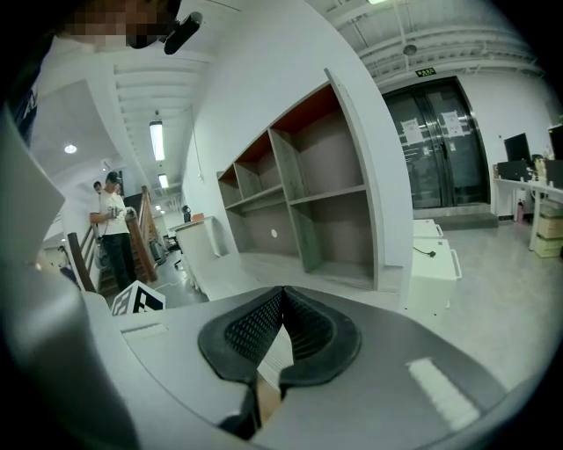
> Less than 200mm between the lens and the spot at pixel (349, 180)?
No.
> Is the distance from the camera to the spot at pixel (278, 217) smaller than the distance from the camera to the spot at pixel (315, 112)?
No.
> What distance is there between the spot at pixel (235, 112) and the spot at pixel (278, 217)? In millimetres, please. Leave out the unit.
773
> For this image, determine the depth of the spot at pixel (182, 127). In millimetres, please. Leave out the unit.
1869
